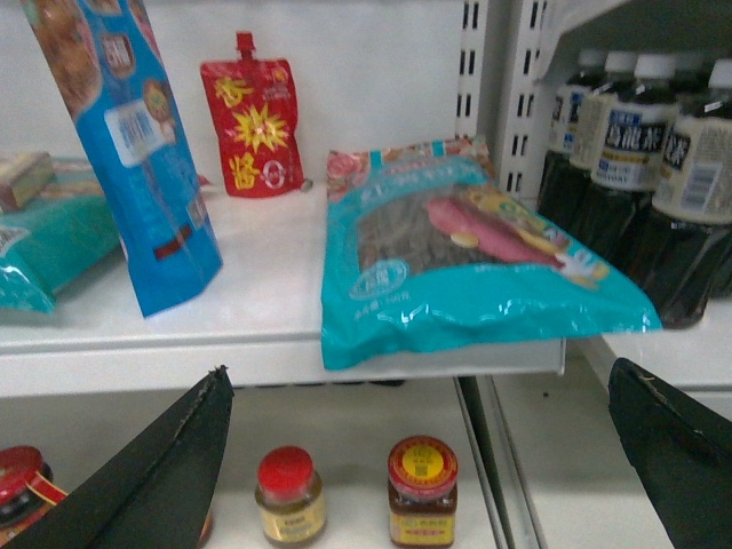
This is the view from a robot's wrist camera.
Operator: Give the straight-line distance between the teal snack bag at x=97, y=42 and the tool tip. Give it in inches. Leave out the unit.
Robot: 11.2
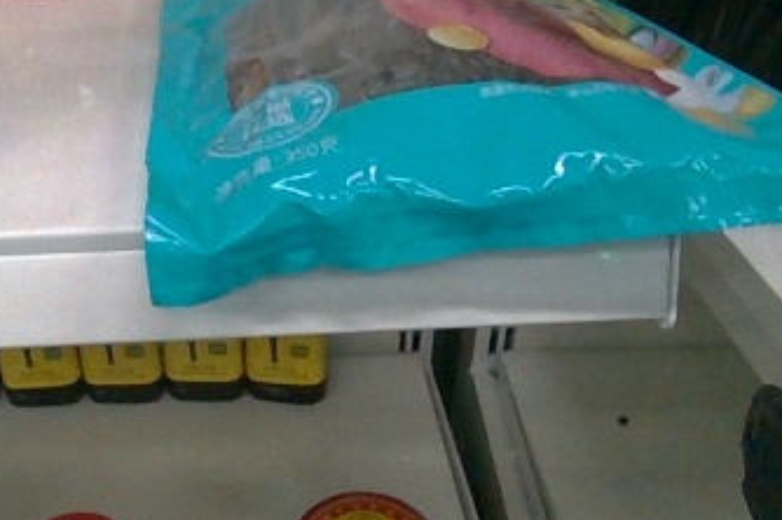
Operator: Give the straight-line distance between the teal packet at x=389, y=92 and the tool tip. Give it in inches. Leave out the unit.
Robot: 7.8
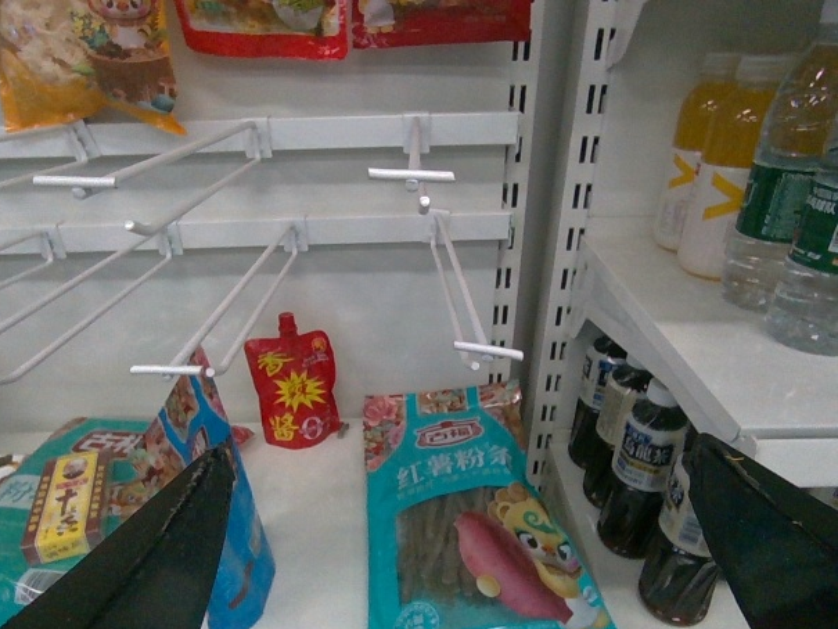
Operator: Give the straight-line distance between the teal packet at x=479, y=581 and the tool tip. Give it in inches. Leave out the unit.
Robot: 15.7
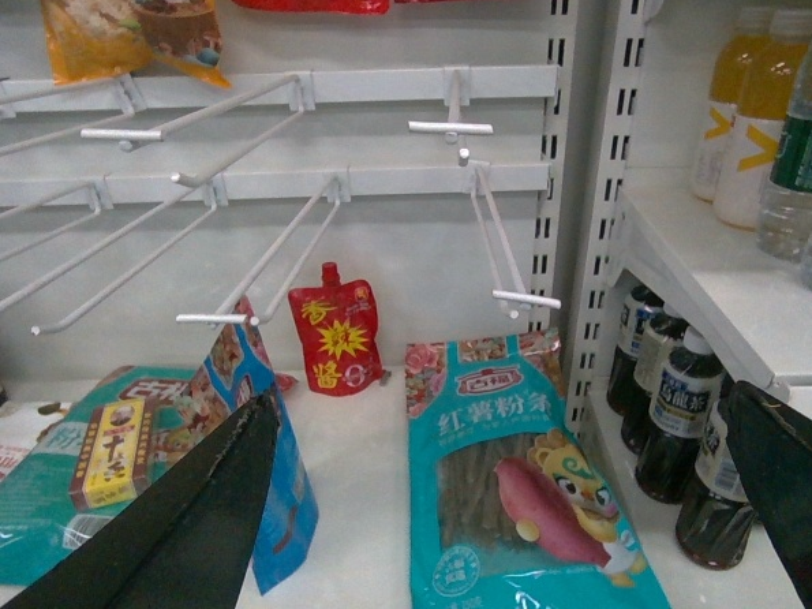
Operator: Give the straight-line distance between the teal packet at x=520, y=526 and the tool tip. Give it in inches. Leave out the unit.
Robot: 15.8
